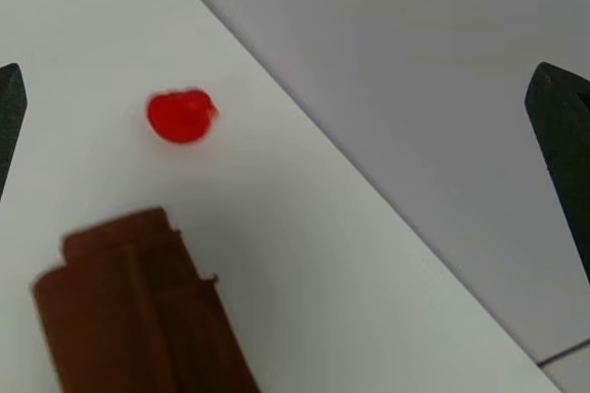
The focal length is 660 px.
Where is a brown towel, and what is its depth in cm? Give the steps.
Pixel: (160, 354)
Edges: (59, 380), (230, 326)
Size in the image = sqrt((230 - 59)^2 + (380 - 326)^2) = 179 px
Physical size ≈ 10.1 cm
Depth = focal length * physical size / size in the image = 660 * 10.1 / 179 = 37.2 cm
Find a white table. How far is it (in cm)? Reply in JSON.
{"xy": [375, 354], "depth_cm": 43.9}
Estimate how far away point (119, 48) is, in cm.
55.9
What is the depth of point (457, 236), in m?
0.46
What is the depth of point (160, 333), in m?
0.38
